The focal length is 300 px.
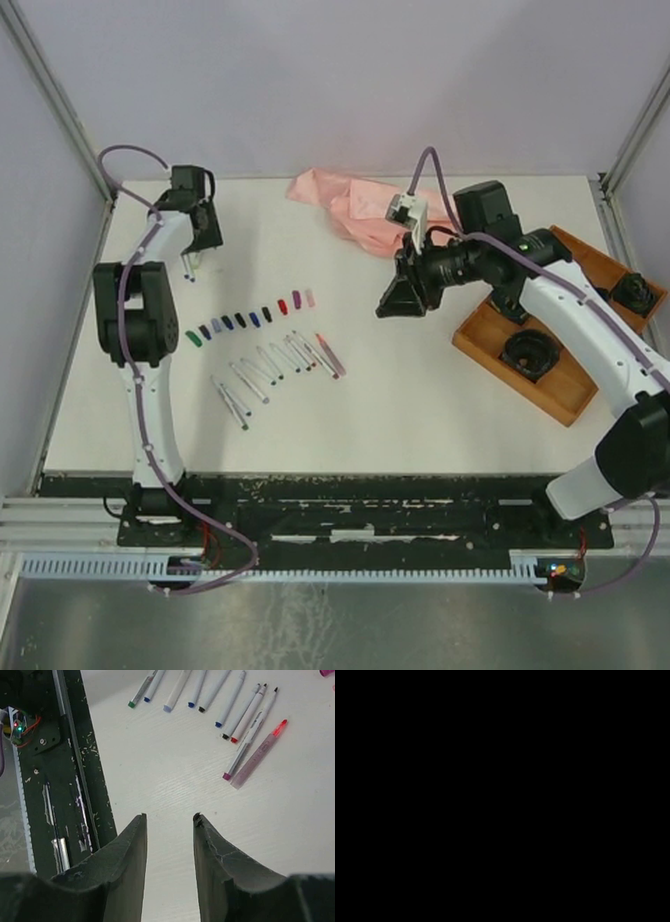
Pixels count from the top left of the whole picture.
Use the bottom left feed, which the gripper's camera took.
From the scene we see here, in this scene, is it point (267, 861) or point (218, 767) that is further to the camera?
point (218, 767)

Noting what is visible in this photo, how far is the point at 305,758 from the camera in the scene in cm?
35.0

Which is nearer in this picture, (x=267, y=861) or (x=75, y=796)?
(x=267, y=861)

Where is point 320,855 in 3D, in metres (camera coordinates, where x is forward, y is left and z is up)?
(0.332, -0.173, -0.067)

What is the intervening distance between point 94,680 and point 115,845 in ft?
1.52

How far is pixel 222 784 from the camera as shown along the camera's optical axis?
0.39m

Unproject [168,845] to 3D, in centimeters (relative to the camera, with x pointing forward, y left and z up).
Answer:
(40.8, -0.1, -6.7)

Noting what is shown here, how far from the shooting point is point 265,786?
365 millimetres

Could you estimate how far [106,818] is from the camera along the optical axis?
462mm

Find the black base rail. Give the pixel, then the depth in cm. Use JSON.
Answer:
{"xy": [60, 754], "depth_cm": 50.1}

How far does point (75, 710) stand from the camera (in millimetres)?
516

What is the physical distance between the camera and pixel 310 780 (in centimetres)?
34.5

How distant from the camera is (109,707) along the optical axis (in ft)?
1.57

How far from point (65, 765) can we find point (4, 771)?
14.5cm

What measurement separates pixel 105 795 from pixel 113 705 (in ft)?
0.48

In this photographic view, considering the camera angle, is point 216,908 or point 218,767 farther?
point 218,767

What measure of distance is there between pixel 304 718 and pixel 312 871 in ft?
0.60

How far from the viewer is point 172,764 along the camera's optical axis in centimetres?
42.0
